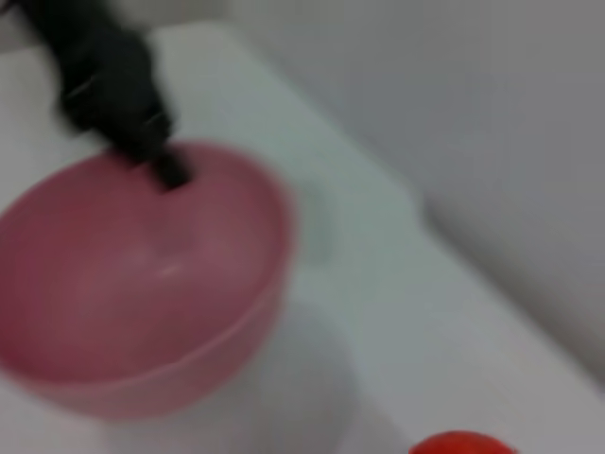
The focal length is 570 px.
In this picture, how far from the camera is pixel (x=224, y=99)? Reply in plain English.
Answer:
Pixel (x=224, y=99) sits about 617 mm away.
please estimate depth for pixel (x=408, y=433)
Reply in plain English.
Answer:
Around 332 mm.
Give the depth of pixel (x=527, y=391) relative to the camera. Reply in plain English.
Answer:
Maybe 352 mm.
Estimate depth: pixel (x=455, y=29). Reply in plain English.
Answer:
The depth is 440 mm.
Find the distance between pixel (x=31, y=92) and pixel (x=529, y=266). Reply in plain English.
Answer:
Around 508 mm, point to point.
